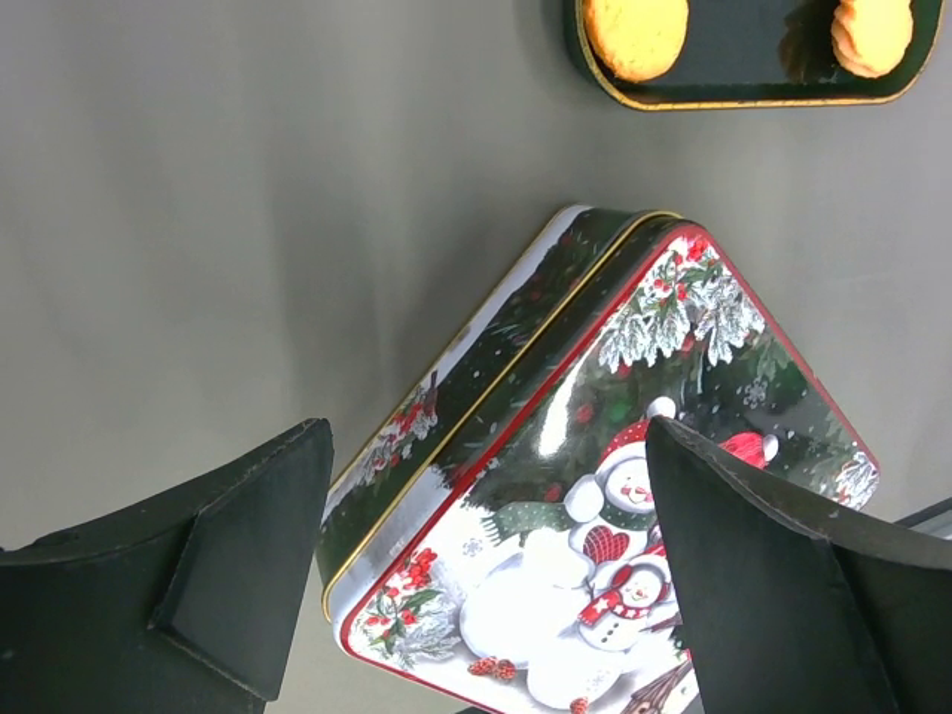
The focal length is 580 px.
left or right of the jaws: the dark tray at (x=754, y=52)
right

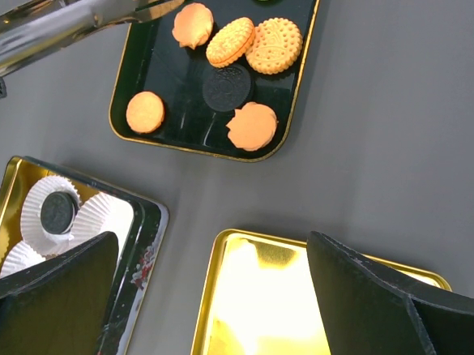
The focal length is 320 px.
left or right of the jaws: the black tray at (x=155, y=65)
left

